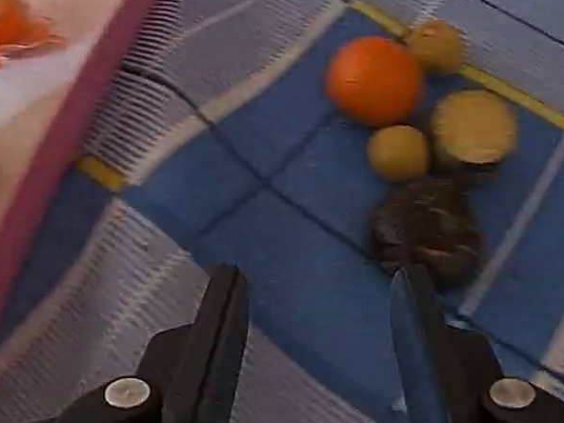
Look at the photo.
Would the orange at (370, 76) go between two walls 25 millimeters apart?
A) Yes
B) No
B)

